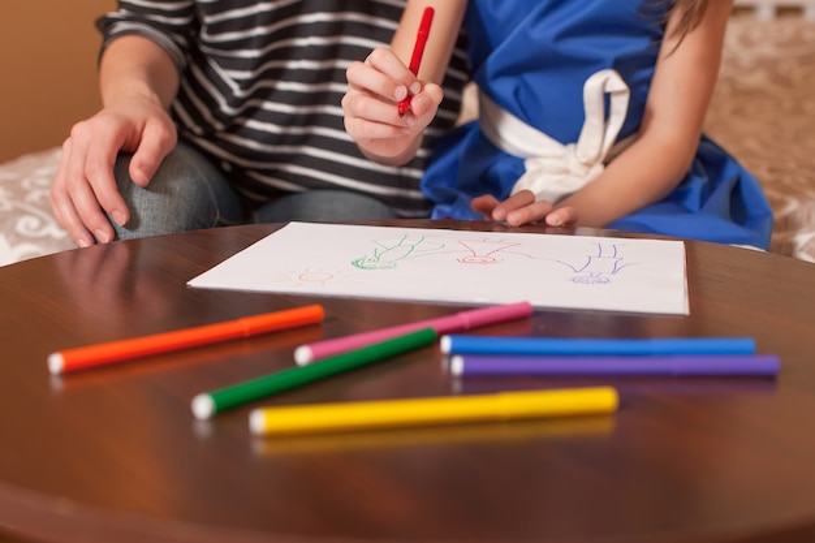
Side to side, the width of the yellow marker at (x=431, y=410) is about 0.012 m.
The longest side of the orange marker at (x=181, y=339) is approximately 0.141 m.
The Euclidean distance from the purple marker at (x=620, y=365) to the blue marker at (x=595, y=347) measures 0.020 m.
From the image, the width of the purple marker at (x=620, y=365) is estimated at 0.009 m.
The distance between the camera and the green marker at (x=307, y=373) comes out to 0.700 m.
